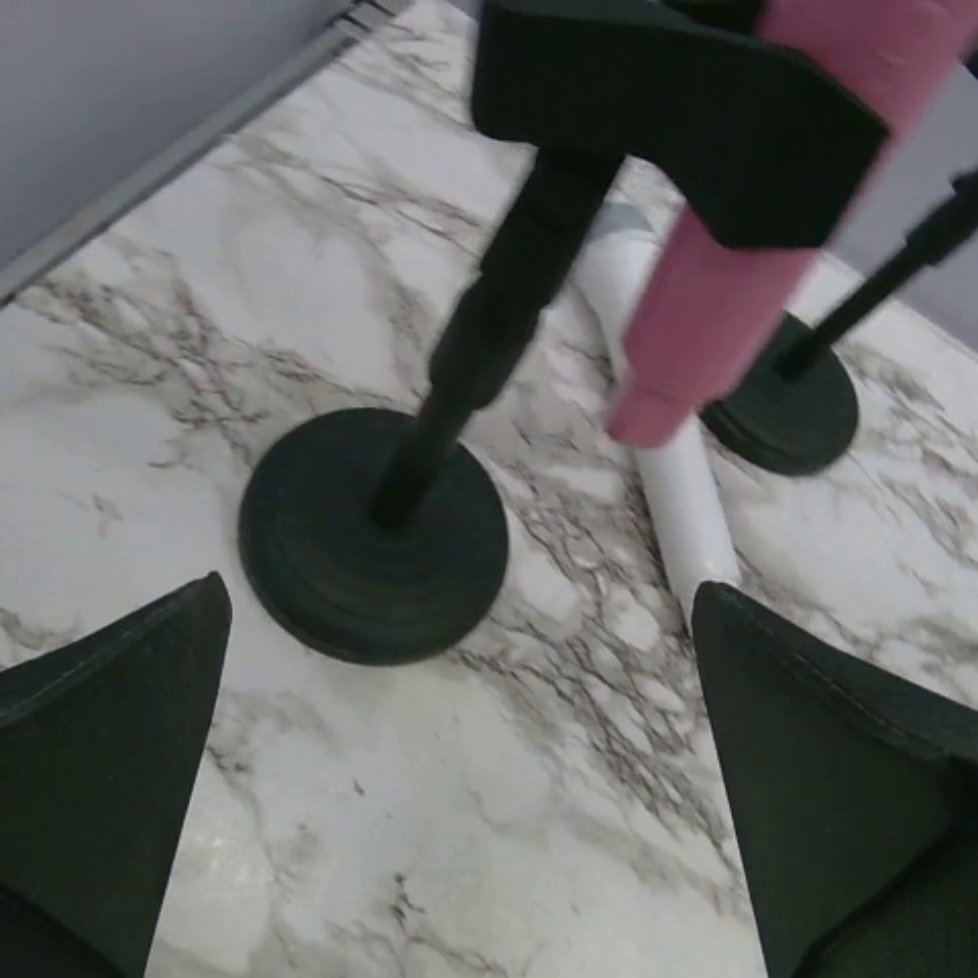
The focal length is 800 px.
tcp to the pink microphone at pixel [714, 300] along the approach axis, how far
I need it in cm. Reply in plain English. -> Still 6 centimeters.
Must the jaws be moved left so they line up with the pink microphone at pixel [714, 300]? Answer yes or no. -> No
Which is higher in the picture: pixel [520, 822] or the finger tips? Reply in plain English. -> The finger tips are higher in the picture.
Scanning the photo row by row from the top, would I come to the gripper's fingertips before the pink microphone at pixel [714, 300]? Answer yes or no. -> No.
